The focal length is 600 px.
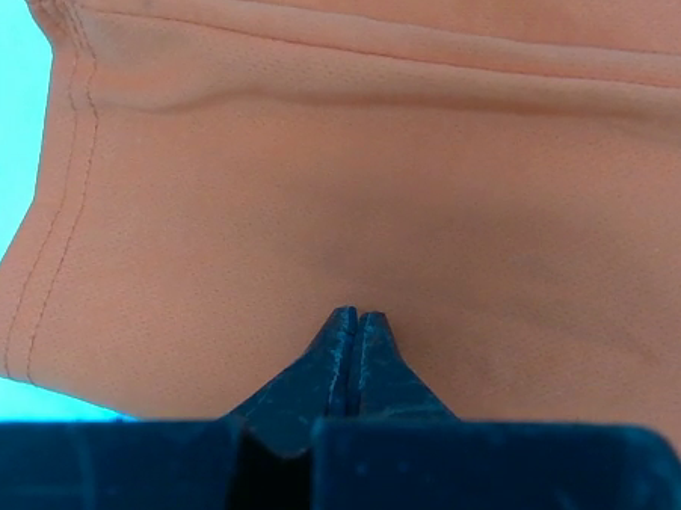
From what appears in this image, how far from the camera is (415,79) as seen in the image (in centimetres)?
14.7

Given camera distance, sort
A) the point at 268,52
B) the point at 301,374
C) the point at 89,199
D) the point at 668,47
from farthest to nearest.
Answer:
the point at 89,199
the point at 268,52
the point at 668,47
the point at 301,374

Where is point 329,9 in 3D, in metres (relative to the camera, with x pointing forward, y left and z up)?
(0.157, 0.003, 0.065)

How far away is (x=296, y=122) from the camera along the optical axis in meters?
0.159

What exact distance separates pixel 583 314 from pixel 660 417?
1.15 inches

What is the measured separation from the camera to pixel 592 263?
13.7 centimetres

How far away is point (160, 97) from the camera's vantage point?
16.8cm

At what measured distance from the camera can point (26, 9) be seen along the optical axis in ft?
0.603

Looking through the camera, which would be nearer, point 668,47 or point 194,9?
point 668,47

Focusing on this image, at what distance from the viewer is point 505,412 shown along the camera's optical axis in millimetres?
142

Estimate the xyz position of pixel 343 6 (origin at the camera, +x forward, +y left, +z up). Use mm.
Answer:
(156, -1, 65)

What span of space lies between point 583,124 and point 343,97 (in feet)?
0.198

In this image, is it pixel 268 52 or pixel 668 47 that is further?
pixel 268 52

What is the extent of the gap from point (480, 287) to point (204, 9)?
0.333 ft

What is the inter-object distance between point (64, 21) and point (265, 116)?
65mm

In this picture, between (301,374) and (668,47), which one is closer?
(301,374)

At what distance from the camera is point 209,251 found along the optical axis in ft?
0.541

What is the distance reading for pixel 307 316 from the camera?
0.157 m

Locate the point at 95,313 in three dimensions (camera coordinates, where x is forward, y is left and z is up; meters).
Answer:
(0.169, 0.068, -0.016)

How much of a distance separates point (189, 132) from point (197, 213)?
0.075 feet

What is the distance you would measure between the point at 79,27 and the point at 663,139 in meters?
0.158

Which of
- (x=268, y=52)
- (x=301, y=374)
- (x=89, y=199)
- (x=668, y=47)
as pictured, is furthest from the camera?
(x=89, y=199)

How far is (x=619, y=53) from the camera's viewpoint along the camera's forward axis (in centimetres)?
13.5
